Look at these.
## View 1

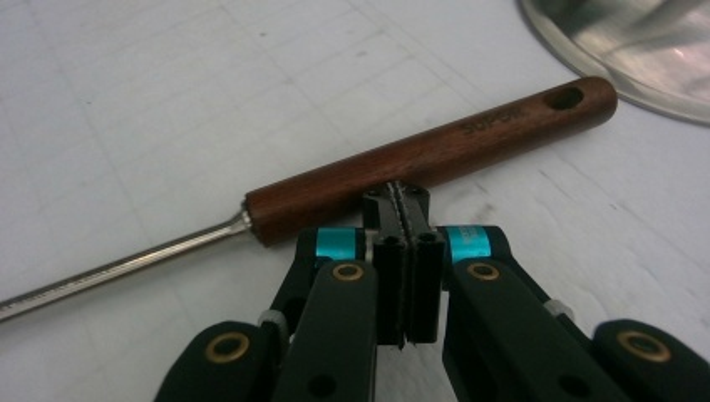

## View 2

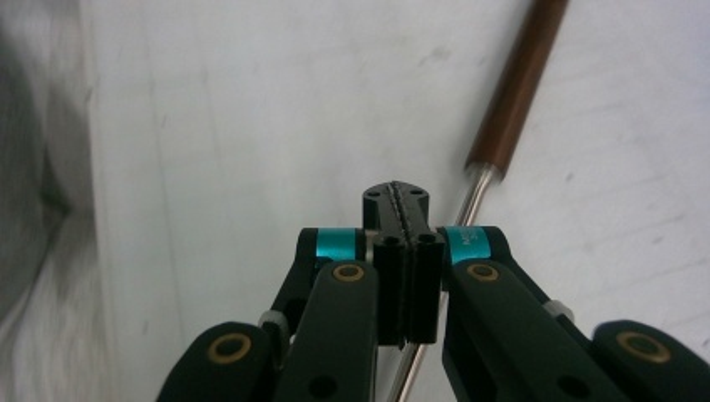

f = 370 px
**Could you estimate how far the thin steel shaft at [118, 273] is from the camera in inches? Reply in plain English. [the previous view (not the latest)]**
The photo places the thin steel shaft at [118, 273] at a depth of 4 inches.

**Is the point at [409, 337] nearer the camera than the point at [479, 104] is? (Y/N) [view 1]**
Y

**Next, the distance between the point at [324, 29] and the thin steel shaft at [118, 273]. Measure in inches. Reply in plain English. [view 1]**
The vector from the point at [324, 29] to the thin steel shaft at [118, 273] has a length of 5 inches.

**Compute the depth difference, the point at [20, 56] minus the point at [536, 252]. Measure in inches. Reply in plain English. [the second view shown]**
Depth-wise, the point at [20, 56] exceeds the point at [536, 252] by 3 inches.

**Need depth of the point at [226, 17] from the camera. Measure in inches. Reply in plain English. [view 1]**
The distance between the camera and the point at [226, 17] comes out to 6 inches.

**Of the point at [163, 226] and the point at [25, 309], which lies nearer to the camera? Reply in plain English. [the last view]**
Of the point at [163, 226] and the point at [25, 309], nearest the camera position is the point at [163, 226].

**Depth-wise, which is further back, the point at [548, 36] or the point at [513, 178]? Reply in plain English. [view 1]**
Given the point at [548, 36] and the point at [513, 178], the farther one from the lens is the point at [548, 36].

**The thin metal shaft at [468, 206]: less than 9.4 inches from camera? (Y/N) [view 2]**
Y

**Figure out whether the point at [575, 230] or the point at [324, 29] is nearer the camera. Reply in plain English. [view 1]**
Of the point at [324, 29] and the point at [575, 230], the shallower in depth is the point at [575, 230].

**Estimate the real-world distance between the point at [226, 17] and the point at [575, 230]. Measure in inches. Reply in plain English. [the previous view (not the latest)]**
Going straight from the point at [226, 17] to the point at [575, 230] covers 6 inches.

